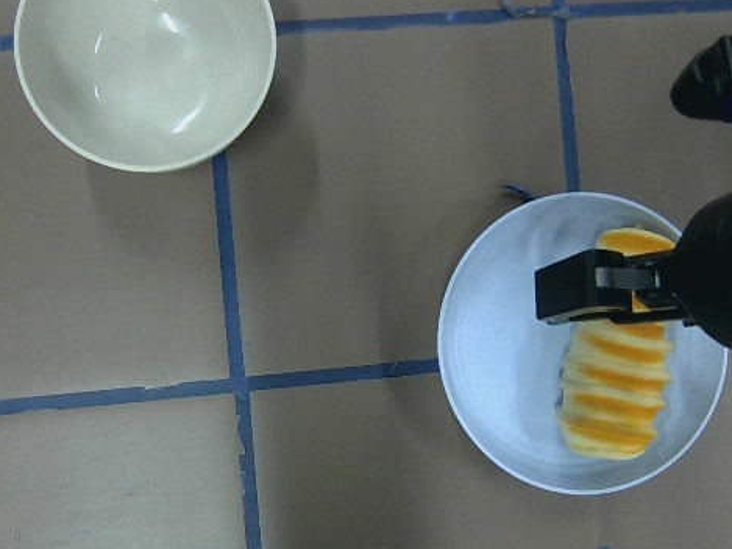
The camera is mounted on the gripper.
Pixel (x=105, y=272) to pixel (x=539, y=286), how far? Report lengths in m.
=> 0.278 m
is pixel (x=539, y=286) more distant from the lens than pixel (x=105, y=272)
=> No
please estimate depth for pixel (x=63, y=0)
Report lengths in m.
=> 0.449 m
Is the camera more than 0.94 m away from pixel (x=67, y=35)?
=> No
